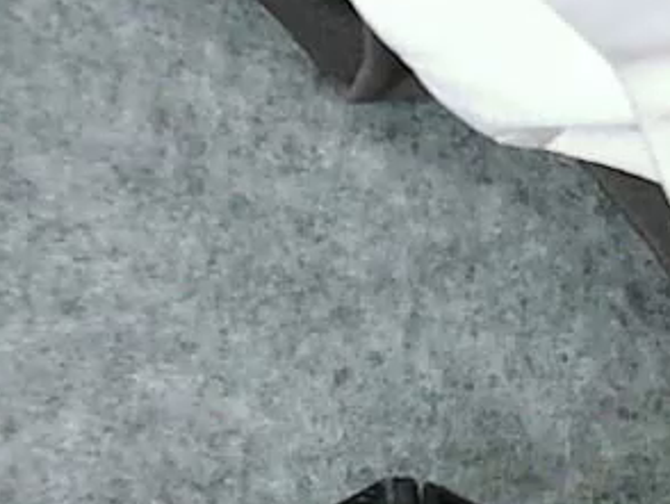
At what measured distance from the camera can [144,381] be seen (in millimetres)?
140

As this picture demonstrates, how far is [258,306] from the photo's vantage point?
0.140 meters

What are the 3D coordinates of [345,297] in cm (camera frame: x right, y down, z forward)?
(0.1, 0.6, 13.8)

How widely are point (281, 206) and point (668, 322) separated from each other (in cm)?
5.4

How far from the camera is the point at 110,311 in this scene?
14.3 centimetres

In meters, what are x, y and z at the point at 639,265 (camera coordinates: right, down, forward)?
(0.040, 0.002, 0.132)

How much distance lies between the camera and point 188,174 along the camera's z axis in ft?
0.475

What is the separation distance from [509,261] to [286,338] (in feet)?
0.103

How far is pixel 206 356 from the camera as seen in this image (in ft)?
0.459

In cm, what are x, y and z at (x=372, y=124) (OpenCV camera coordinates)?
(0.5, -1.7, 14.2)

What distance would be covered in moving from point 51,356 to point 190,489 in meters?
0.026

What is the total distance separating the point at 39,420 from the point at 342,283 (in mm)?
44

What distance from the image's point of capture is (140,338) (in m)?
0.142

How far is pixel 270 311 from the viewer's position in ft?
0.458

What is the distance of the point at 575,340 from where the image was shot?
13.2 centimetres

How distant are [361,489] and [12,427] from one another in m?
0.047

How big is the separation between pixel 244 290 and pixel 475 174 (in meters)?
0.034

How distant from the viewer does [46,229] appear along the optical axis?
146 mm
